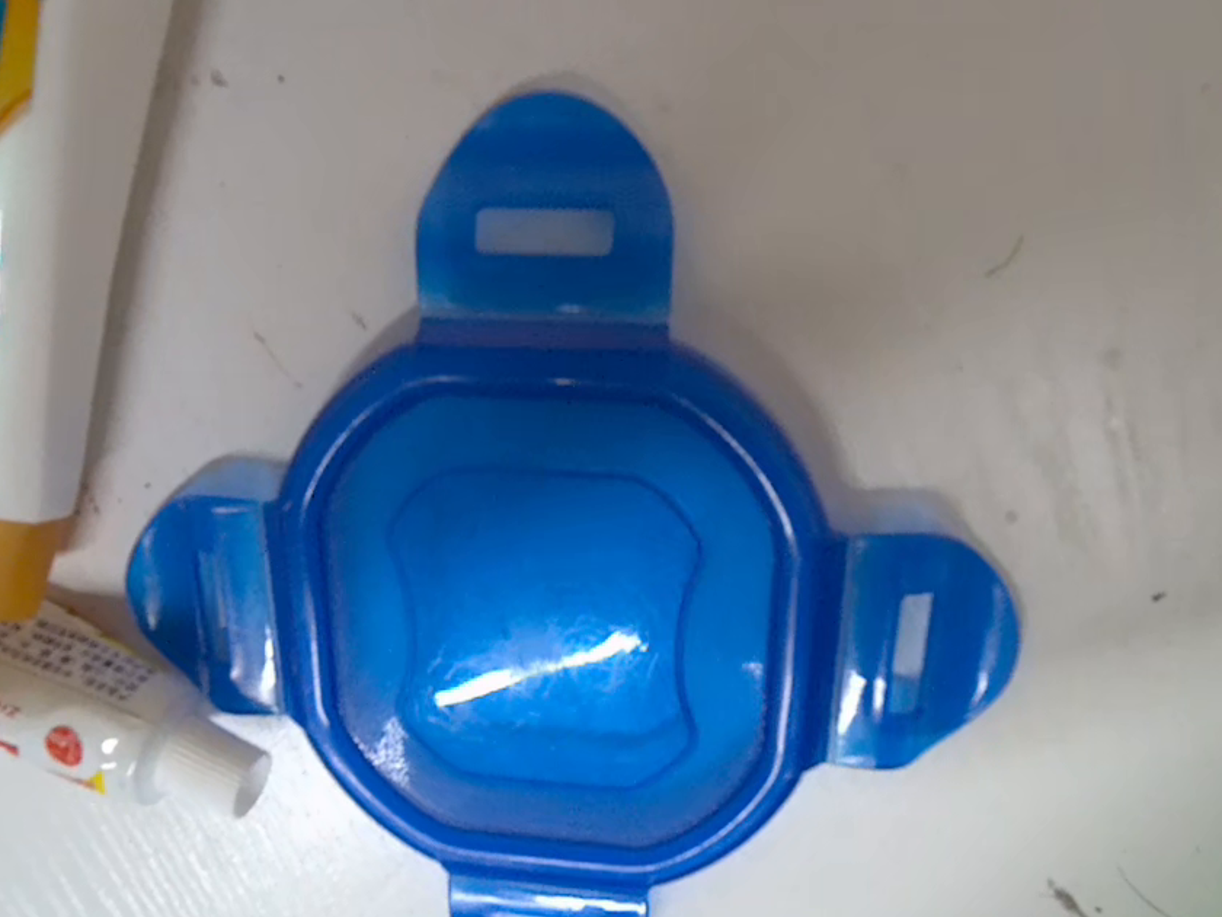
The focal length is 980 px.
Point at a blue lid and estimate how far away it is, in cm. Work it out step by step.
Location: (549, 601)
Opposite edges: (322, 755), (749, 400)
Span in the image = sqrt((749 - 322)**2 + (755 - 400)**2) = 555 px
Physical span ~ 8.4 cm
Distance from the camera = focal length * physical span / span in the image = 980 * 8.4 / 555 = 14.8 cm
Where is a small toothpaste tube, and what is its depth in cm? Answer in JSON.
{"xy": [44, 693], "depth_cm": 15.2}
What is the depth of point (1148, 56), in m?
0.119
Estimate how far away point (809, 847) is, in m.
0.161
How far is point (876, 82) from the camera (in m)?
0.124
